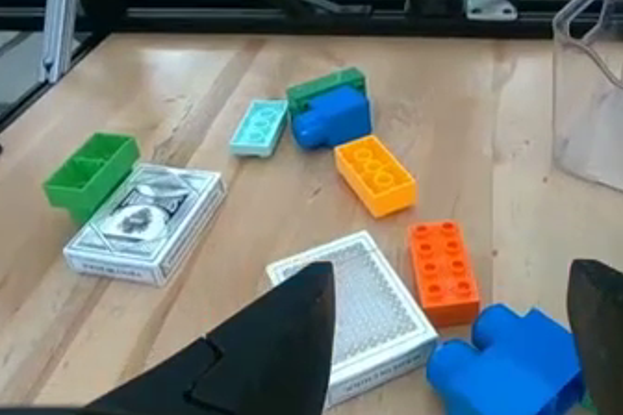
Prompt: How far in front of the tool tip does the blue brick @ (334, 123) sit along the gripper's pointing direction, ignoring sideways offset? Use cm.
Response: 34.9

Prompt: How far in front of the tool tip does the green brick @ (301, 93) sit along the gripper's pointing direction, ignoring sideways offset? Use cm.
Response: 37.9

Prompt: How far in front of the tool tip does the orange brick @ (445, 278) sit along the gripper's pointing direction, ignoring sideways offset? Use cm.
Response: 20.0

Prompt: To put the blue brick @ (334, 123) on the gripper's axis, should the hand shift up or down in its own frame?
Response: down

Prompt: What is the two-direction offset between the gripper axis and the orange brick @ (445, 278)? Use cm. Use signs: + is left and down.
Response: -1.9, +11.4

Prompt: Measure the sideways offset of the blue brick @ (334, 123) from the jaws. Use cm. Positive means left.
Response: +5.6

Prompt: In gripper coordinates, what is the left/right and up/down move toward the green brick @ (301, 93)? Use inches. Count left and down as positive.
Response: +3.3, +1.9

